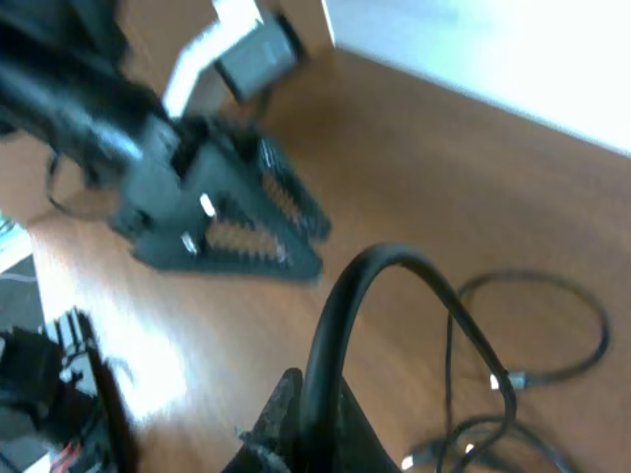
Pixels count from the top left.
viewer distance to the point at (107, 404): 540 mm
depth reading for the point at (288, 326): 544 mm
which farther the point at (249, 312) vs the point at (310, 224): the point at (249, 312)
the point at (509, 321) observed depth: 470 mm
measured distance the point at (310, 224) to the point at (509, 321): 304 mm
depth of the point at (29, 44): 211 mm
